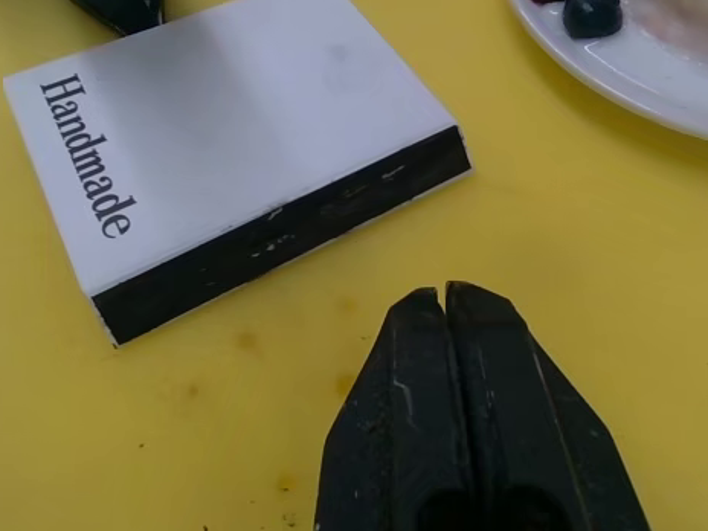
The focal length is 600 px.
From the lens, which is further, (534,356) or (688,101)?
(688,101)

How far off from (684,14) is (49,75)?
14.8cm

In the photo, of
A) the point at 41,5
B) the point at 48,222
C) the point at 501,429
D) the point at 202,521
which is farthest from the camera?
the point at 41,5

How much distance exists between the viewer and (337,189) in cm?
12.6

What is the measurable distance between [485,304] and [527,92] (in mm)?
78

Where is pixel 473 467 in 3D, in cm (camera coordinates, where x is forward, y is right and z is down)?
(6.3, 1.3, 2.1)

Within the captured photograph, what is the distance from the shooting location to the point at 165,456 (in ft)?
0.344

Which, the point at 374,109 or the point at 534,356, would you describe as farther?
the point at 374,109

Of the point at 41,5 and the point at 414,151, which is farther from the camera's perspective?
the point at 41,5

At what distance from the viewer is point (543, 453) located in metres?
0.061

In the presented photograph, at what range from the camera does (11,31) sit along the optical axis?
0.154m

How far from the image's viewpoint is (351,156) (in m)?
0.129

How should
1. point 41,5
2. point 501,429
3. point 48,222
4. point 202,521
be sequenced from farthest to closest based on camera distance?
point 41,5, point 48,222, point 202,521, point 501,429

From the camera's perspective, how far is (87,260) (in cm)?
11.6

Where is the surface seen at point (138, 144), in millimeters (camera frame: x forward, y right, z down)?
(130, -46, -26)

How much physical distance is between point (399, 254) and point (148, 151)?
0.190 feet

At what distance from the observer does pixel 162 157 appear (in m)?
0.128

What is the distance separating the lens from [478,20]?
15.6cm

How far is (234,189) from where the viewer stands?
0.124 m

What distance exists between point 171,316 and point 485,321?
0.065m

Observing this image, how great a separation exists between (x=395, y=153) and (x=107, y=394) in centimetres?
7.4

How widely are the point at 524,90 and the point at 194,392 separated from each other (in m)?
0.104

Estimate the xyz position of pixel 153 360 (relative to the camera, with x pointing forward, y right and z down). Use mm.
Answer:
(113, -37, 18)
